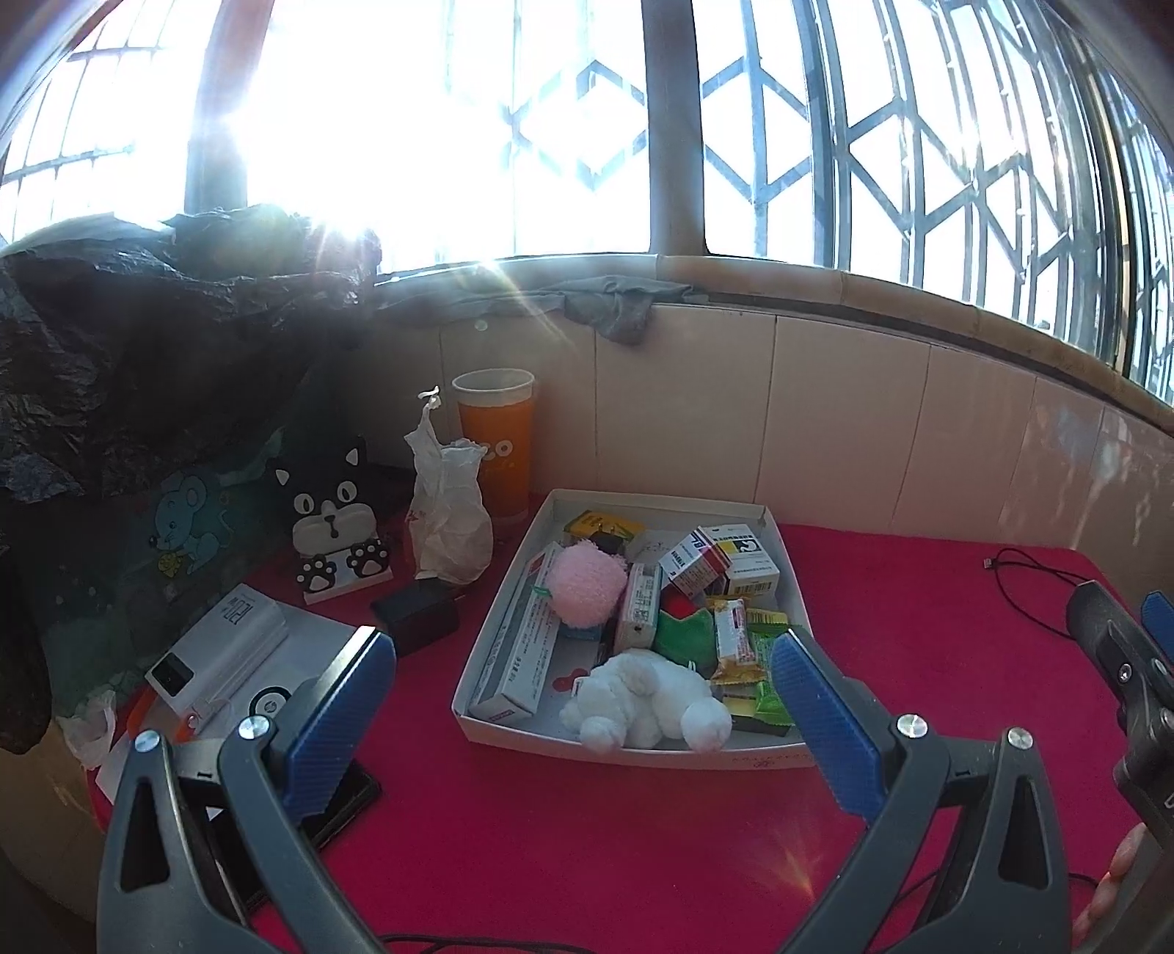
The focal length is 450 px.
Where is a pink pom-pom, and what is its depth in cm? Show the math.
Position in the image: (585, 595)
Opposite edges: (564, 623), (601, 549)
Apparent size = sqrt((601 - 564)^2 + (623 - 549)^2) = 83 px
Actual size ≈ 6.6 cm
Distance = focal length * actual size / apparent size = 450 * 6.6 / 83 = 35.8 cm
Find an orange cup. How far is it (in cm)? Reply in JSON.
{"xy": [496, 448], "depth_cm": 46.9}
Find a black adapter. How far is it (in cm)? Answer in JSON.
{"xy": [415, 621], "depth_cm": 34.4}
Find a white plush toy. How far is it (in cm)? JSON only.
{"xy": [646, 709], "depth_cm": 25.1}
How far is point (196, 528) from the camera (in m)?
0.340
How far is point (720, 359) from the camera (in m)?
0.462
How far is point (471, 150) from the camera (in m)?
0.552
